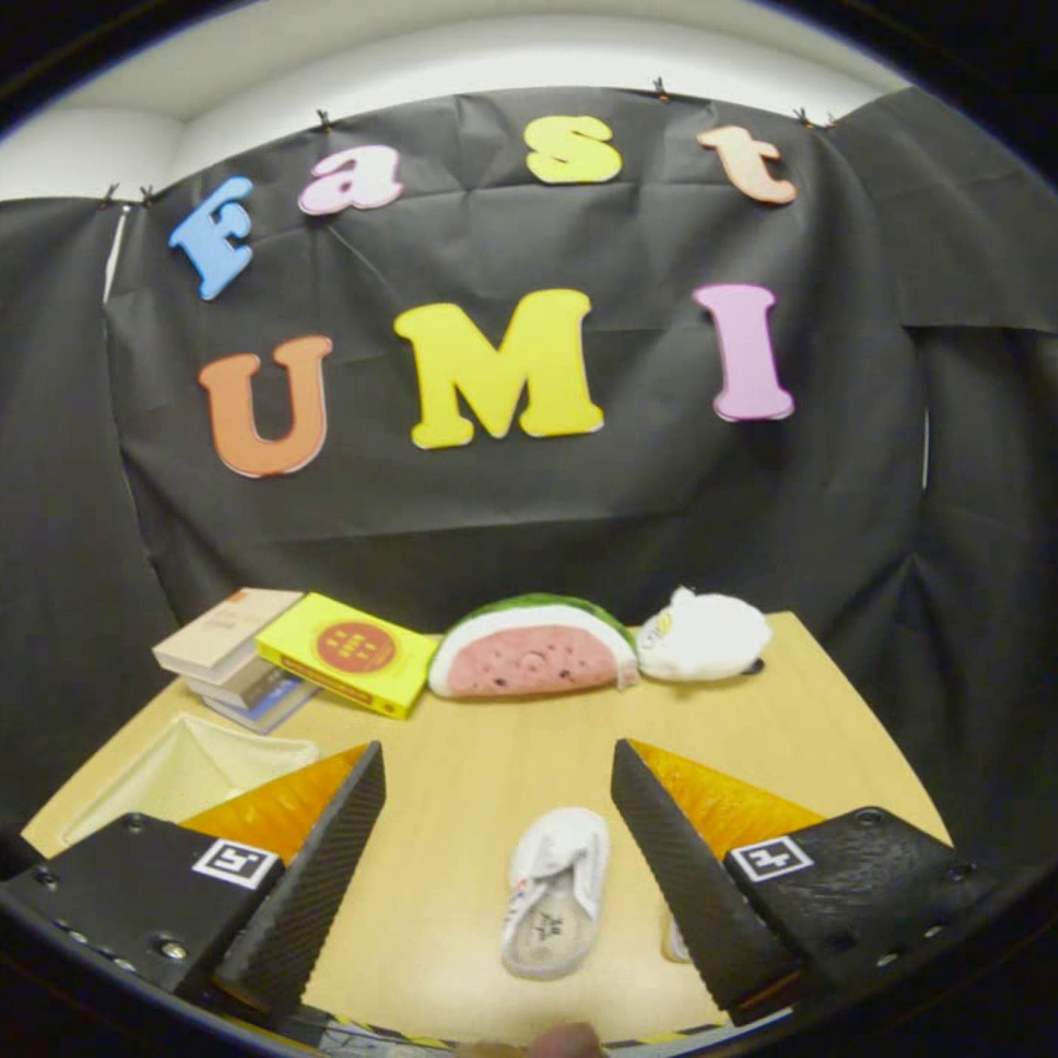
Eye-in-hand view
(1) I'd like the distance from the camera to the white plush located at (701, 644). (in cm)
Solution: 58.6 centimeters.
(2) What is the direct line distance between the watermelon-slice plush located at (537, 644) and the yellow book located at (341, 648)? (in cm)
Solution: 29.5 centimeters.
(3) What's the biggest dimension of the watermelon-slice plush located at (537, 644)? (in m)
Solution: 0.266 meters.
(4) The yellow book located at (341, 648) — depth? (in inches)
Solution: 26.2 inches.
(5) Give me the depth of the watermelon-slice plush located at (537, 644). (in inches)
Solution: 24.2 inches.
